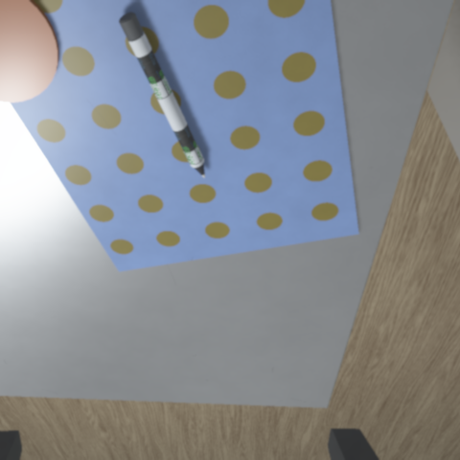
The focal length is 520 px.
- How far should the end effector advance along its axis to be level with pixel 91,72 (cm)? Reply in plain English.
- 29.9 cm more.
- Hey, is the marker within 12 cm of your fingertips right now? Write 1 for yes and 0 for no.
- 0
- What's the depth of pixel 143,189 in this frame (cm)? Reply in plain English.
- Approximately 45.0 cm.
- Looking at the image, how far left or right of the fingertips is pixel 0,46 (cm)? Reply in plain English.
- Roughly 11.6 cm to the left for pixel 0,46.
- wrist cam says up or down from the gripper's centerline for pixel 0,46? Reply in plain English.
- Looks like up.
